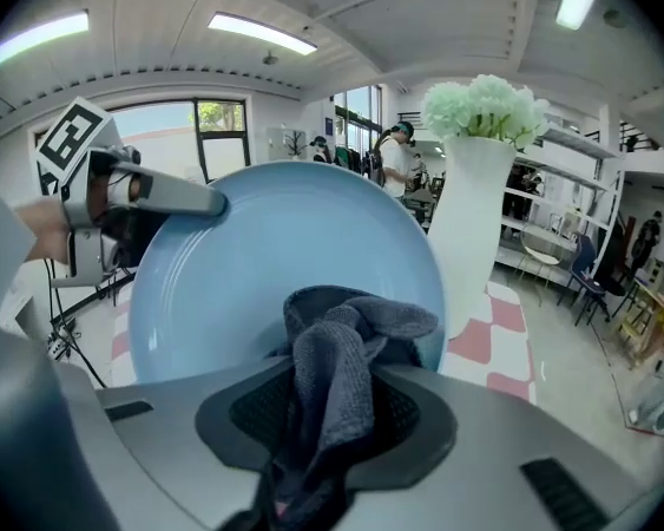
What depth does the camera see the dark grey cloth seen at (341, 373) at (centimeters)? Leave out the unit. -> 8
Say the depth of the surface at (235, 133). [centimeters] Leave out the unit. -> 261
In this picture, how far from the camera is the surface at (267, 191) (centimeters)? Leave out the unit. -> 17
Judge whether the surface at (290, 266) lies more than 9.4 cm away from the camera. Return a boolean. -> True
